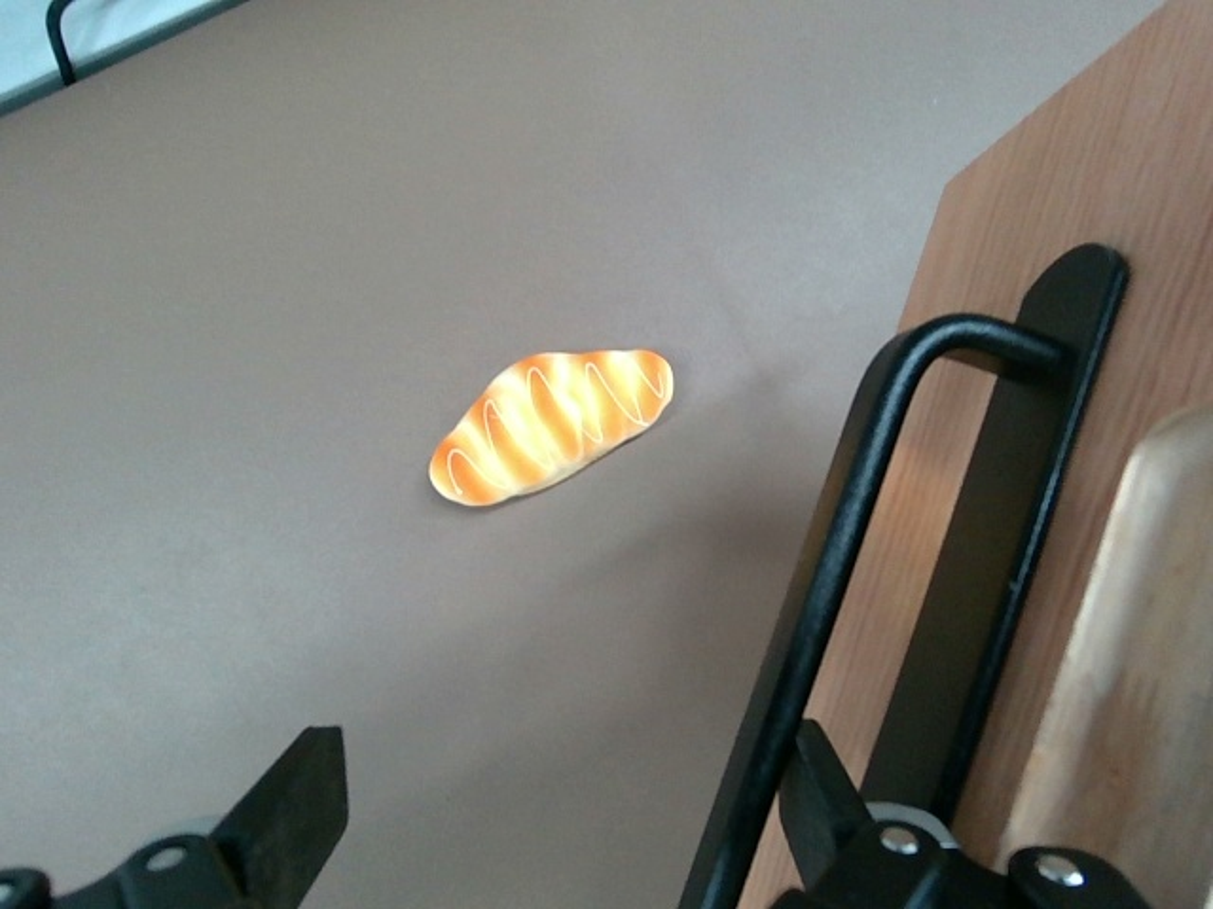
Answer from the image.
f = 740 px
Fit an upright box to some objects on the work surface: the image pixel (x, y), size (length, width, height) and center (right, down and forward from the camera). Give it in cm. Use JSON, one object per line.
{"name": "toy bread loaf", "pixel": [548, 415], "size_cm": [13.0, 6.0, 3.3], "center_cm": [-2.9, -1.9, 37.9]}

